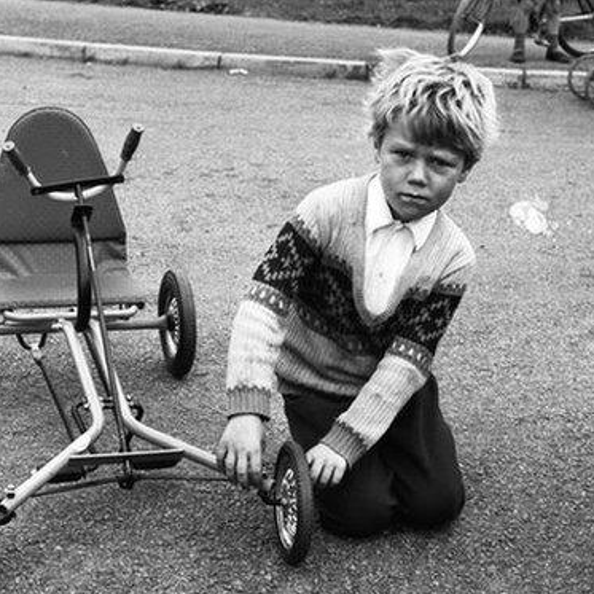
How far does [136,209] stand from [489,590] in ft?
12.8

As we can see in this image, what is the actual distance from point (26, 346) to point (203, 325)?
931mm

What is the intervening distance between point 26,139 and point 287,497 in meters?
1.77

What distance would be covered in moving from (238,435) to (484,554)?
29.1 inches

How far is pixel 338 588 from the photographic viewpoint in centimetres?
334

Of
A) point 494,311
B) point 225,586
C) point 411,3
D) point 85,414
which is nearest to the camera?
point 225,586

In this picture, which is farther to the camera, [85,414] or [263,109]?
[263,109]

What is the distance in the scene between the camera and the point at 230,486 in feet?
12.8

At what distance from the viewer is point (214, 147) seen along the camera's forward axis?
8.41 meters

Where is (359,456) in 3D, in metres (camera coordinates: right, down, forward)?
(0.16, 0.42, 3.54)

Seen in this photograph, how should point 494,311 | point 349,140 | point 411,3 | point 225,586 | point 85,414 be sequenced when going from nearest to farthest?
point 225,586
point 85,414
point 494,311
point 349,140
point 411,3

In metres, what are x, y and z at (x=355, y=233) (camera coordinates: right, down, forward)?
(0.16, -0.17, 3.60)

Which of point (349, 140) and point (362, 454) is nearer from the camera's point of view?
point (362, 454)

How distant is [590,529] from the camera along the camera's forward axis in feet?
12.3

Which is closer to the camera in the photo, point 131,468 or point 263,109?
point 131,468

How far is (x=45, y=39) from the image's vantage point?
12.1 meters

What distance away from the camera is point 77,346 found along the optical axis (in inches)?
156

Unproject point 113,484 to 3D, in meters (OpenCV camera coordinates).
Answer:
(-0.53, 0.54, 3.90)

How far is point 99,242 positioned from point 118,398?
47.4 inches

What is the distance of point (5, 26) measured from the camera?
42.4ft

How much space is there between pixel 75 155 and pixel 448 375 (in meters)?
1.53

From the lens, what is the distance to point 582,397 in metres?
4.70

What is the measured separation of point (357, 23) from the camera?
13.7 metres
